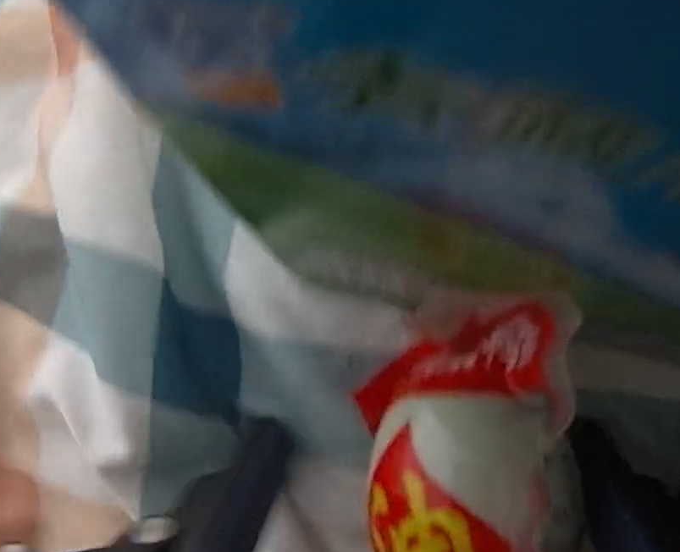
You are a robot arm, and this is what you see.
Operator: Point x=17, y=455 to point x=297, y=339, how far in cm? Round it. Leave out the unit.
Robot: 9
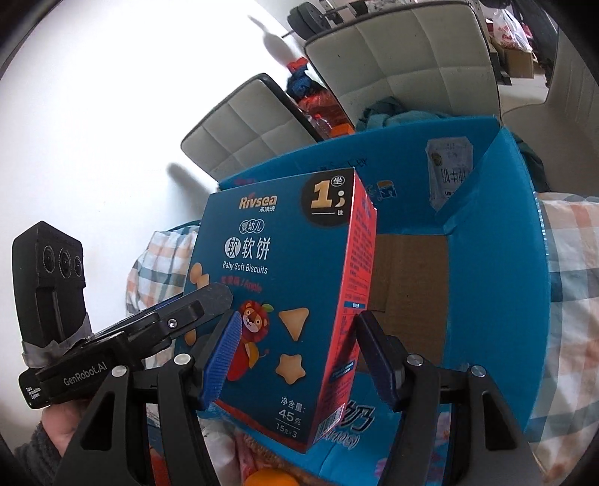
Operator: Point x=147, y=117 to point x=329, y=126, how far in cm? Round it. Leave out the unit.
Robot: 99
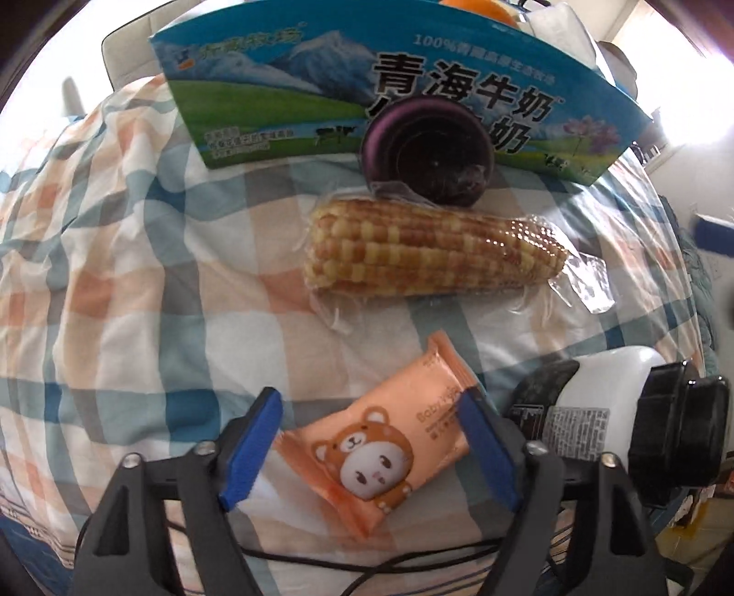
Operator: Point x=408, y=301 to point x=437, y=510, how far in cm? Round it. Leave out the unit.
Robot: 12
